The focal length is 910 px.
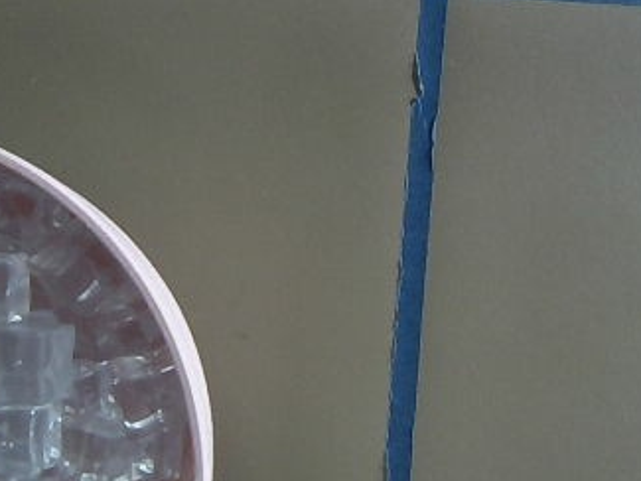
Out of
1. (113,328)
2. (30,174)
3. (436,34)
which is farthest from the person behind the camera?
(436,34)

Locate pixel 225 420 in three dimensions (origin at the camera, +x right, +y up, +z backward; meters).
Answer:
(-0.036, -0.069, -0.357)

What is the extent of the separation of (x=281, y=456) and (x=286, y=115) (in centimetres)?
13.0

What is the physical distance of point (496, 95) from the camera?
33.7cm

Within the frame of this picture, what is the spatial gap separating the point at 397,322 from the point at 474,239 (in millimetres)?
43

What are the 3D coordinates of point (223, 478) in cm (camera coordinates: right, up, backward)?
(-3.6, -9.1, -35.9)

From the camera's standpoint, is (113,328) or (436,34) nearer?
(113,328)

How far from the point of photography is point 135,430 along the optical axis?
0.997ft

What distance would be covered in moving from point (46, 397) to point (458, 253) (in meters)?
0.151

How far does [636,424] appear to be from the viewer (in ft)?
1.107

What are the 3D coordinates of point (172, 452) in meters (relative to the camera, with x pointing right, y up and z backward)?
(-0.047, -0.068, -0.303)

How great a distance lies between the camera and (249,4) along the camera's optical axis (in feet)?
1.139

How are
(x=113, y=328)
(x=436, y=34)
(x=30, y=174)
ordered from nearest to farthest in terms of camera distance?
(x=30, y=174) → (x=113, y=328) → (x=436, y=34)

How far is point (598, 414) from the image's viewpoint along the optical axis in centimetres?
33.9

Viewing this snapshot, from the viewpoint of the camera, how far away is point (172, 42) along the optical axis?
35.2 cm

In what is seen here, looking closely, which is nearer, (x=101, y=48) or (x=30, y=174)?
(x=30, y=174)

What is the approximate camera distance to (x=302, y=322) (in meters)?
0.351

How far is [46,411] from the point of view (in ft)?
1.004

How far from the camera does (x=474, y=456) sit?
1.135 feet

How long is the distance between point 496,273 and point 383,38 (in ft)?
0.323

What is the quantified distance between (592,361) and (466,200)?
0.255ft

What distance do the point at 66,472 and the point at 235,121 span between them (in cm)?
13.7

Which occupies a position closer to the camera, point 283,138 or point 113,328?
point 113,328
